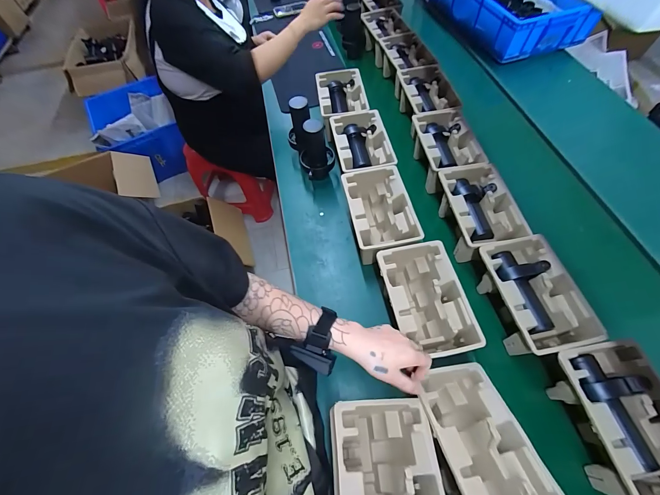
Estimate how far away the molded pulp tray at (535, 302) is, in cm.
59.8
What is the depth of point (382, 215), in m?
0.660
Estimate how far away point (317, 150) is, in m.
0.749
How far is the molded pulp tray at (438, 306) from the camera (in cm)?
60.3
